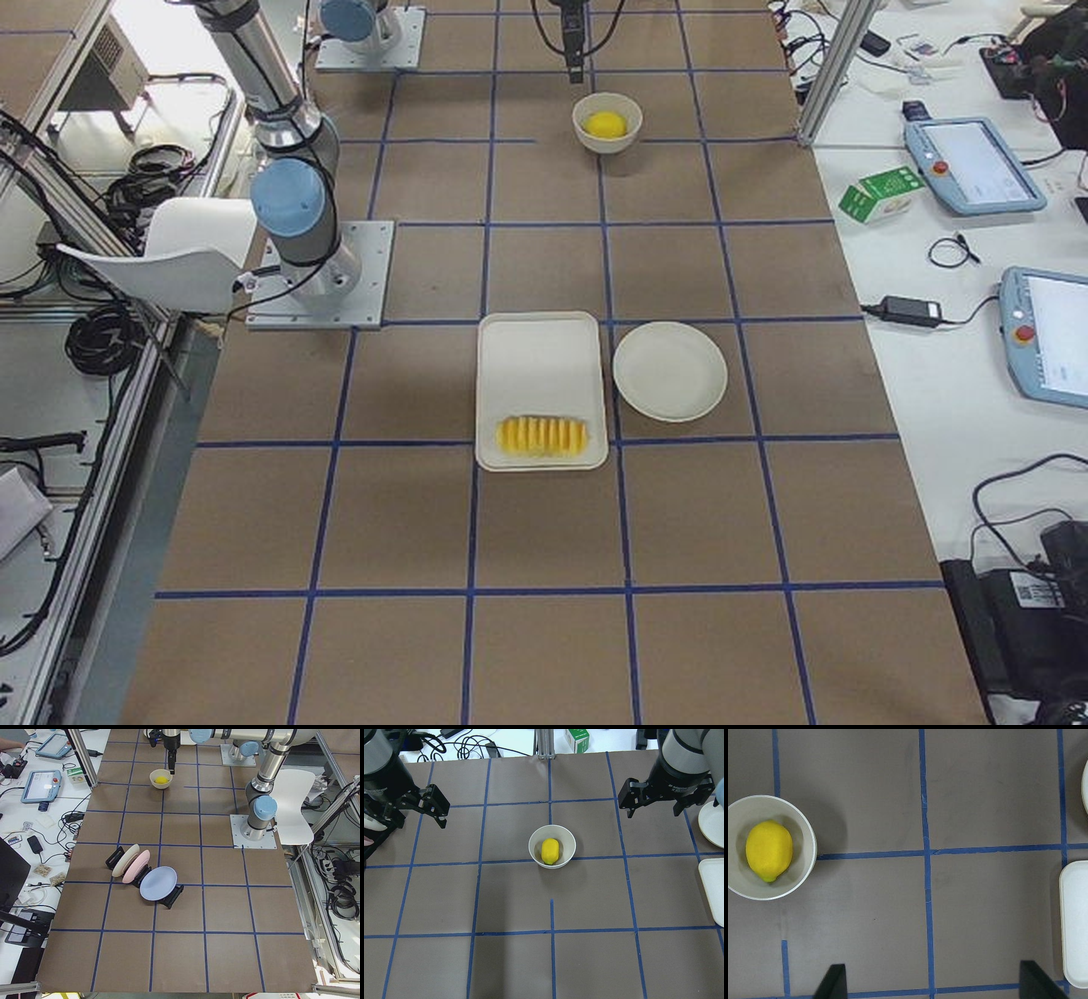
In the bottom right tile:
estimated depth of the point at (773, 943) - 48.2cm
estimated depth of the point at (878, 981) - 48.8cm
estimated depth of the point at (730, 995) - 48.2cm
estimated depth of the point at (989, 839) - 48.8cm
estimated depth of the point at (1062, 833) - 49.0cm
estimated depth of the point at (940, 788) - 48.4cm
